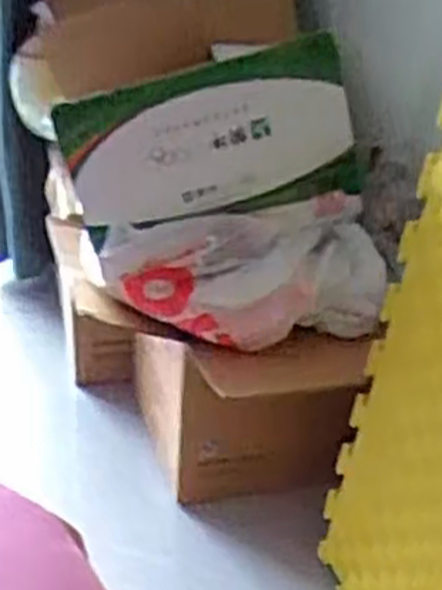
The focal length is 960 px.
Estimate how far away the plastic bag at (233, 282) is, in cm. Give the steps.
Edges: (92, 282), (370, 236)
Real size: about 35.6 cm
Size in pixels = sqrt((370 - 92)^2 + (282 - 236)^2) = 282 px
Depth = focal length * real size / size in pixels = 960 * 35.6 / 282 = 121.2 cm
